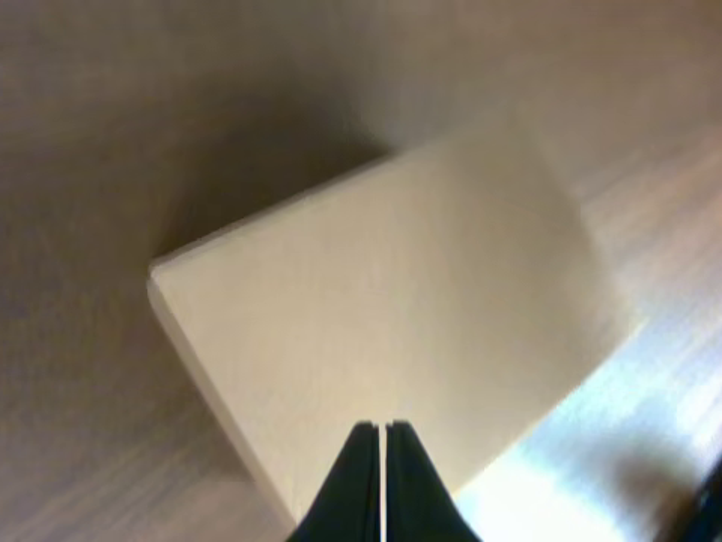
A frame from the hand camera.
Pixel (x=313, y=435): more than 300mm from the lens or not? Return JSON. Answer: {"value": false}
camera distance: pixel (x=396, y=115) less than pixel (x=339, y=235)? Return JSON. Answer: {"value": false}
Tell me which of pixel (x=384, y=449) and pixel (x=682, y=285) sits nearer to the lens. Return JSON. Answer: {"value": "pixel (x=384, y=449)"}
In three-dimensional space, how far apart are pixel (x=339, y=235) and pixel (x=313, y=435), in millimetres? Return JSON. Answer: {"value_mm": 82}
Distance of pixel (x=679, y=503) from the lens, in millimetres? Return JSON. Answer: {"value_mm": 445}
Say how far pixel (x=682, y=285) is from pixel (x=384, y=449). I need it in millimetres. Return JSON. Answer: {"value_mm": 411}
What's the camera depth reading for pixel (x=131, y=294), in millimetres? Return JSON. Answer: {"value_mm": 265}
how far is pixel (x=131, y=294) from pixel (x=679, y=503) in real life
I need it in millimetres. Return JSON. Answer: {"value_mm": 508}
